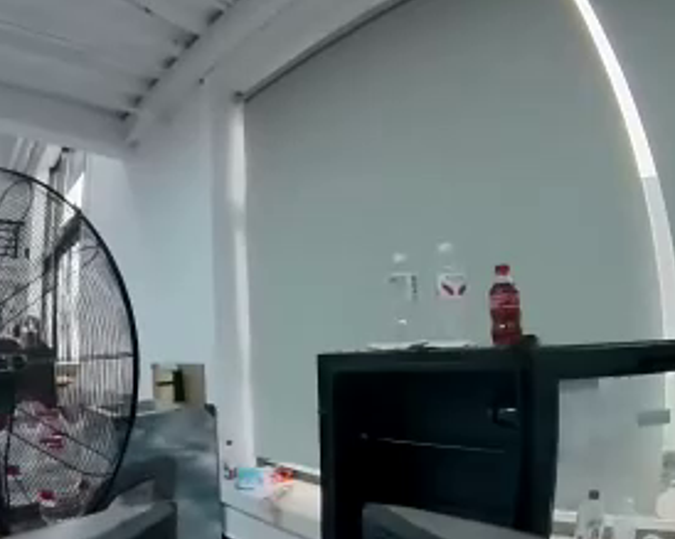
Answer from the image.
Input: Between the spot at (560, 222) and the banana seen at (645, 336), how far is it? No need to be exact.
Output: No banana visible
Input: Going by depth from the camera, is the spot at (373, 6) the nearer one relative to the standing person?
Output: Not visible
Input: Where in the image do you see the red soda bottle, and how far from the camera (in metres)?
Output: (506, 303), 0.7m
